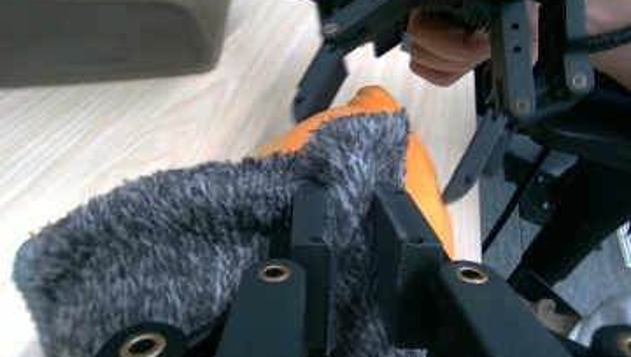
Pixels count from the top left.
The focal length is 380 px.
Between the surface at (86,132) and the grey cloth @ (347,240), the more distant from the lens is the surface at (86,132).
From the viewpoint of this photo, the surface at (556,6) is 0.15 metres away.
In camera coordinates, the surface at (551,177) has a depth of 1.50 metres.
